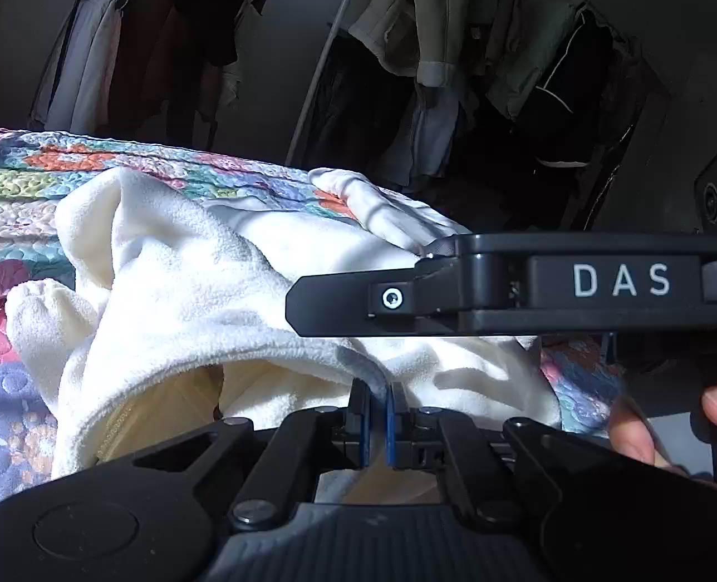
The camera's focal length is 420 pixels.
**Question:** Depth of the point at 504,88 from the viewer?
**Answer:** The point at 504,88 sits about 1320 mm away.

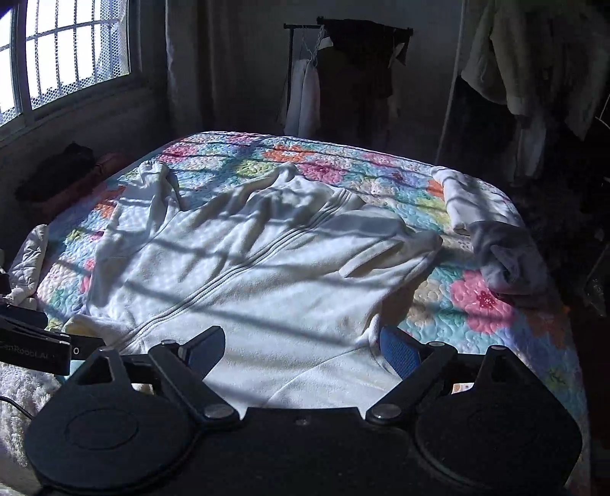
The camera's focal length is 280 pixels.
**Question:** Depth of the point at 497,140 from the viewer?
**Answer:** The point at 497,140 sits about 1010 mm away.

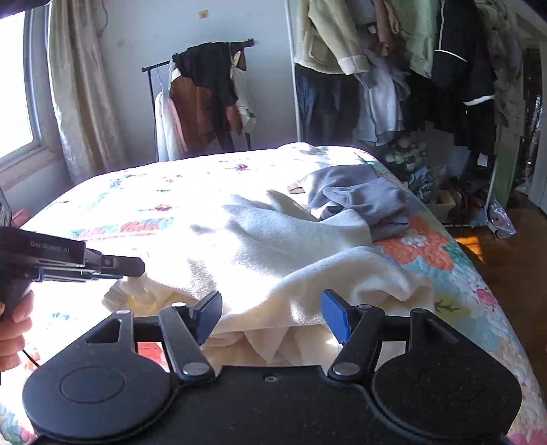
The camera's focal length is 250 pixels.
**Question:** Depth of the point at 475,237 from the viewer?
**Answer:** The point at 475,237 sits about 1298 mm away.

